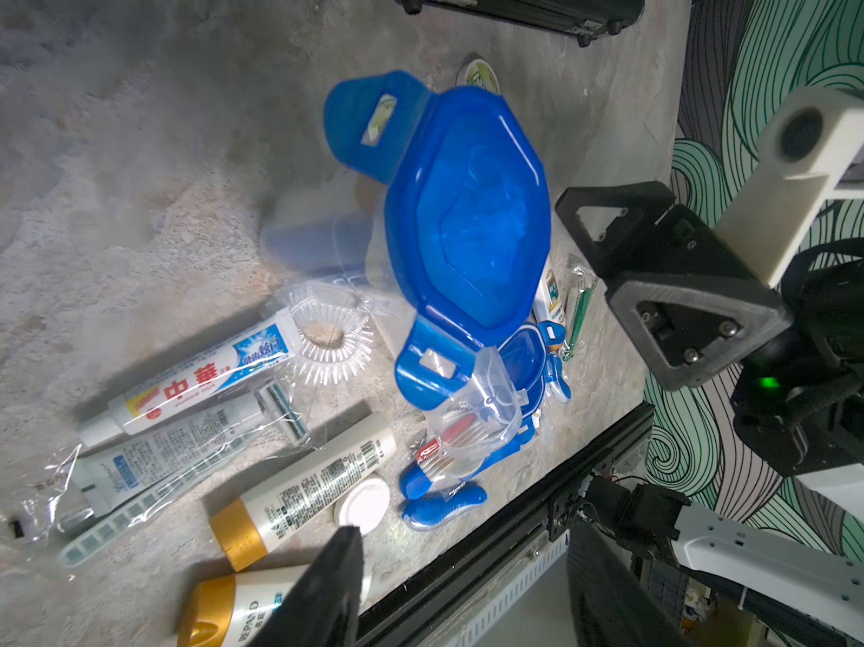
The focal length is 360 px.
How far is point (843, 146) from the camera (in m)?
0.16
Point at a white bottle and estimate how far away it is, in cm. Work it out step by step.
Pixel: (267, 514)
Endpoints: (291, 465), (321, 510)
Size in pixels = √((321 - 291)² + (510 - 465)²) = 54 px
Actual size ≈ 3.7 cm
Distance from the camera = focal length × actual size / size in pixels = 360 × 3.7 / 54 = 24.7 cm
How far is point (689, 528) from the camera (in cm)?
44.6
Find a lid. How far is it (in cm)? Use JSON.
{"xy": [101, 428], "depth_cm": 17.9}
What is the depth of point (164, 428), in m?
0.19
